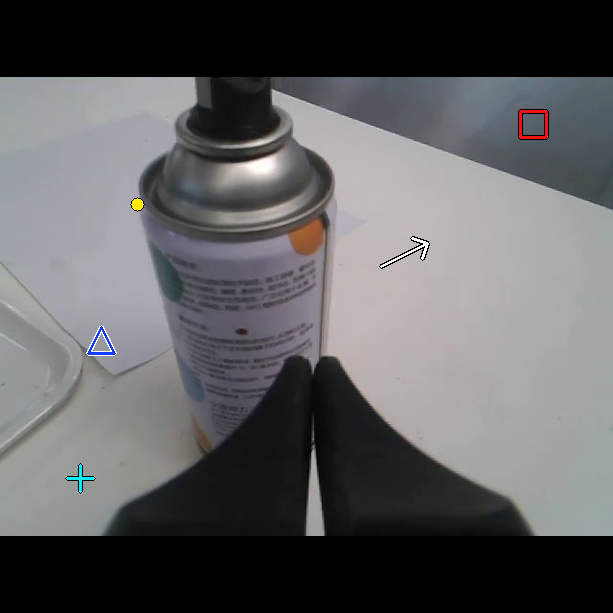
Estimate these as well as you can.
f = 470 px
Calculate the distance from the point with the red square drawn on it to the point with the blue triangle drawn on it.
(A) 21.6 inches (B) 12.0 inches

(A) 21.6 inches

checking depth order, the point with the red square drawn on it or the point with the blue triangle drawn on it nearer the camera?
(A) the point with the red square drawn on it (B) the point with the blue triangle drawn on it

(B) the point with the blue triangle drawn on it

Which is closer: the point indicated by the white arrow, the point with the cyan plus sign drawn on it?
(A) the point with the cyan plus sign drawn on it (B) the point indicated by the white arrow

(A) the point with the cyan plus sign drawn on it

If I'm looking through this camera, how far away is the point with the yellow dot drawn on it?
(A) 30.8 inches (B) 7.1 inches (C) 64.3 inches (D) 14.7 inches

(D) 14.7 inches

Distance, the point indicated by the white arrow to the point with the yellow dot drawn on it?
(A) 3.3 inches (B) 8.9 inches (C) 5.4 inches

(B) 8.9 inches

